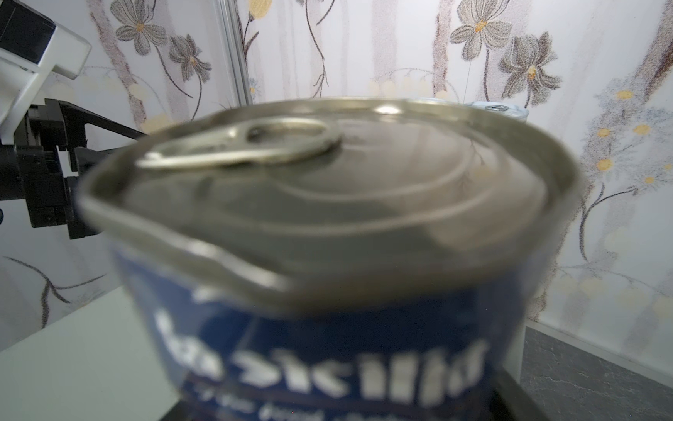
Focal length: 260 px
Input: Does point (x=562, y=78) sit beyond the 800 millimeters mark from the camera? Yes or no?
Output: no
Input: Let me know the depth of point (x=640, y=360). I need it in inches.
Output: ~18.2 inches
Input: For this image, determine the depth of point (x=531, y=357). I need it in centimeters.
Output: ~46.8 centimeters
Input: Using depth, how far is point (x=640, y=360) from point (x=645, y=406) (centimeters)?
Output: ~10.9 centimeters
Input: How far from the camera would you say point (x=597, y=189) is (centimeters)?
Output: ~41.0 centimeters
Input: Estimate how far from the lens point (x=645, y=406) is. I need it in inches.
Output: ~15.5 inches
